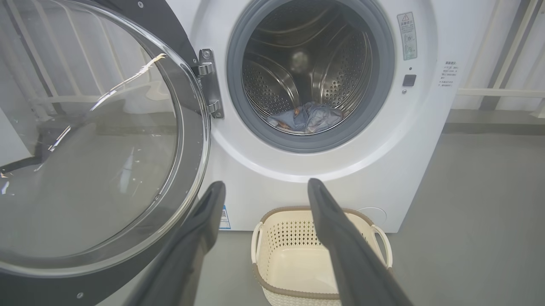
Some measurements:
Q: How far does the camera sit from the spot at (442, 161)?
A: Looks like 36.0 inches.
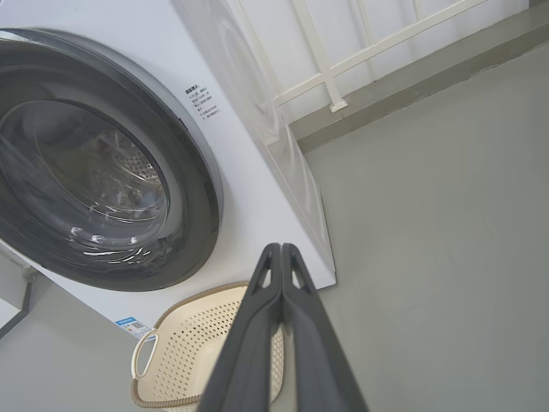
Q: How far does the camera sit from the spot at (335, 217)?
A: Looks like 30.8 inches.
